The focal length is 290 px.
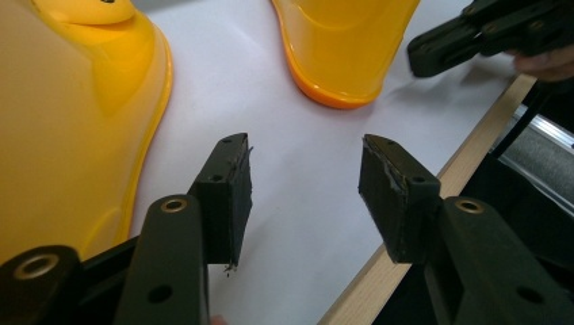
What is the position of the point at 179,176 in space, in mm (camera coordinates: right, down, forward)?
(-56, 7, 152)

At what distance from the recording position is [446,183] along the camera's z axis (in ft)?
0.62

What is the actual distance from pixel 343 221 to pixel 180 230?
10.7cm

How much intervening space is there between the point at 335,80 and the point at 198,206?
0.446 feet

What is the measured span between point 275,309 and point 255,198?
0.05 meters

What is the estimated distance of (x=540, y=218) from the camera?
0.28m

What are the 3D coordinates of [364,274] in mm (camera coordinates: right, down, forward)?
(38, 55, 144)

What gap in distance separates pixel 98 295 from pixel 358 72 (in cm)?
16.5

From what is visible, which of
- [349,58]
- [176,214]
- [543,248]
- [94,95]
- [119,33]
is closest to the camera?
[176,214]

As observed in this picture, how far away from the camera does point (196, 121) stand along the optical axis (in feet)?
0.57

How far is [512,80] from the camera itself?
10.69 inches

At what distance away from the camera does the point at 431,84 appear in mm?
241

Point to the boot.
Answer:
(68, 136)

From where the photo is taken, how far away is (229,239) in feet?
0.27

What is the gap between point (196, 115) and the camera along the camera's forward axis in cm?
17.5

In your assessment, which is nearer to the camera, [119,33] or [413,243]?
[413,243]

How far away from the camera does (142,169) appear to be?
5.91 inches

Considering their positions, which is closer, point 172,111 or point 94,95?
point 94,95
